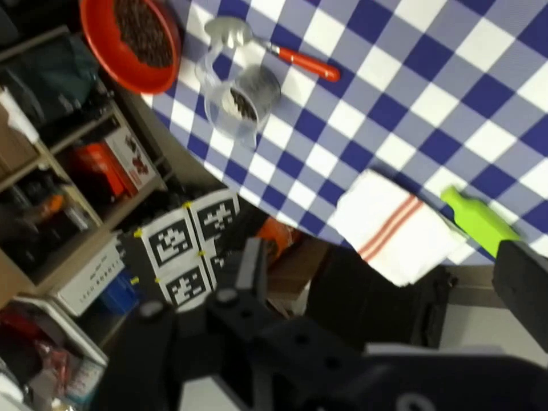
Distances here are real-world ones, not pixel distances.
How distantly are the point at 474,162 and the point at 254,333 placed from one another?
0.512 meters

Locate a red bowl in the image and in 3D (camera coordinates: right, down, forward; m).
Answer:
(162, 79), at (-0.174, -0.198, 0.673)

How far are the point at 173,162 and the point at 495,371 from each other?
6.922ft

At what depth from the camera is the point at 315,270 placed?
1.757 metres

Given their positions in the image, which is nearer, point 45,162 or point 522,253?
point 522,253

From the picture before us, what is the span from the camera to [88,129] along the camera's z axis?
1.743 m

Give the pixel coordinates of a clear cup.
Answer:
(246, 100)

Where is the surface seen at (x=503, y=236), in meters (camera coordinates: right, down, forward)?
(0.306, 0.041, 0.539)

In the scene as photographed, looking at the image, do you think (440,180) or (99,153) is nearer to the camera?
(440,180)

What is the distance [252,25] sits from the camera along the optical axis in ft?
1.851

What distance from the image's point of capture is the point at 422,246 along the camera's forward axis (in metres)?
0.623

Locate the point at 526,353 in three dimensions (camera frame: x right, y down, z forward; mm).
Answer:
(856, 502, 1371)

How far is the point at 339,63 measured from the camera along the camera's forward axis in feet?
1.758

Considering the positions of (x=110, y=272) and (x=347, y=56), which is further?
(x=110, y=272)

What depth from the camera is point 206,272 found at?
2072mm

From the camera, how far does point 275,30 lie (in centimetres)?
55.2

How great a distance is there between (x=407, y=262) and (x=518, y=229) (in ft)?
0.540

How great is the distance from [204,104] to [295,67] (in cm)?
19.0

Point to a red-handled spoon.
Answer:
[305,61]

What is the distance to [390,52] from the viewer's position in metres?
0.497

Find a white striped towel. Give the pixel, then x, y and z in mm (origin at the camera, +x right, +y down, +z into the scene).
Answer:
[397,228], at (186, 35, 621)
